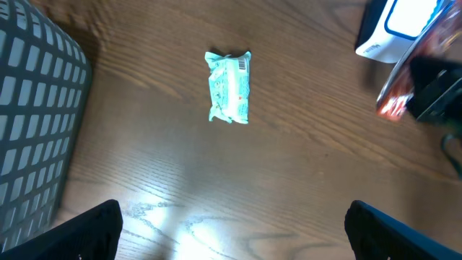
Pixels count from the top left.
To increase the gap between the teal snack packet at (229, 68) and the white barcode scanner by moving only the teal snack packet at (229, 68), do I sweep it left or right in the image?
Left
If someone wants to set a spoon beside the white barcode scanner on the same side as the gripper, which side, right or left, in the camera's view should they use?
Left
